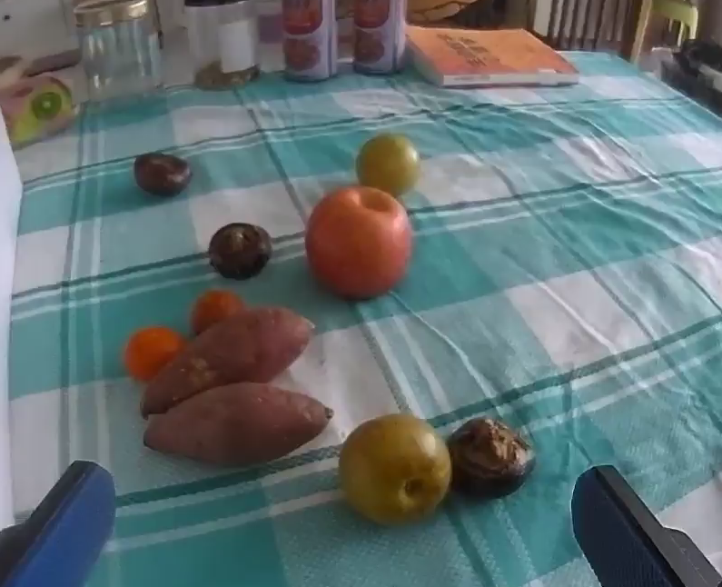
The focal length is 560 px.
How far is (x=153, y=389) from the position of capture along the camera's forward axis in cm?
26.2

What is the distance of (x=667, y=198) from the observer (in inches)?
18.30

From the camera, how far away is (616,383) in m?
0.302

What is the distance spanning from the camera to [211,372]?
26.4cm

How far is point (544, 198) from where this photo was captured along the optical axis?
0.450 meters

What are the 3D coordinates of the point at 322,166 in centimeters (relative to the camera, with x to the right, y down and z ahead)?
(-3.2, -10.8, 46.8)

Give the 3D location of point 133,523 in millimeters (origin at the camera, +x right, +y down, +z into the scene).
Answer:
(-105, 106, 229)

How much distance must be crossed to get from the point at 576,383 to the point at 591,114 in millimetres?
412

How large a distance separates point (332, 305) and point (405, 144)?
15.0 centimetres

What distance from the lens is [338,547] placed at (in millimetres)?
227

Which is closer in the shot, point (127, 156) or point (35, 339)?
point (35, 339)

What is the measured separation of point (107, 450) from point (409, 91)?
49.9cm

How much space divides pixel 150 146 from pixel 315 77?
0.721ft

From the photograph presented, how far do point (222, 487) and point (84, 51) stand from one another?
0.502m

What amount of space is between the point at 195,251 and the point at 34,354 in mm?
133

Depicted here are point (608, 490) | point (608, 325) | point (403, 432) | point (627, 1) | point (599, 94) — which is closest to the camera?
point (608, 490)

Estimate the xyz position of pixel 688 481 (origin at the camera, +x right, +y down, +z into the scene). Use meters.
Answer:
(0.177, 0.099, 0.252)

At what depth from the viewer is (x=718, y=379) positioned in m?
0.303

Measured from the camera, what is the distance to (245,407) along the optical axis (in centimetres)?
24.1

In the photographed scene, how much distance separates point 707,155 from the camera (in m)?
0.547

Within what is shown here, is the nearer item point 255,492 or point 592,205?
point 255,492

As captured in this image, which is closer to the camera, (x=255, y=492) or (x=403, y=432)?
(x=403, y=432)

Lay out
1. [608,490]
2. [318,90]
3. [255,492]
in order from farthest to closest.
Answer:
[318,90] > [255,492] > [608,490]
